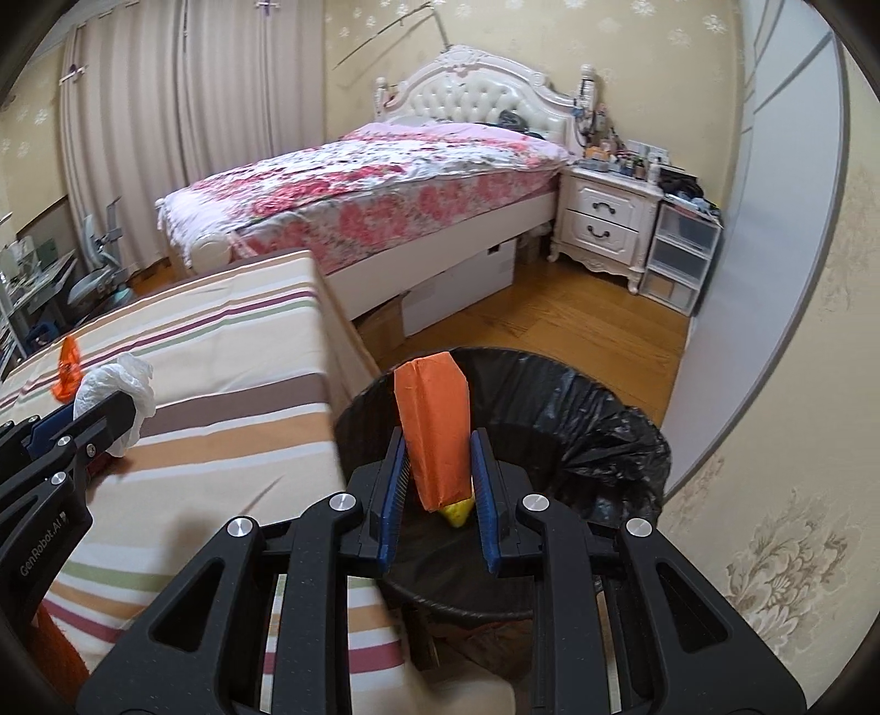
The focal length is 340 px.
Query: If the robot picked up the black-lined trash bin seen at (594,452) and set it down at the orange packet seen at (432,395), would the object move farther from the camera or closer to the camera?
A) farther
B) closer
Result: B
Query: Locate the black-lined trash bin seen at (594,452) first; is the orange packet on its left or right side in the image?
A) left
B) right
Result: A
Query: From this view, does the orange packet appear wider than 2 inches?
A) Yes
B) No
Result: B
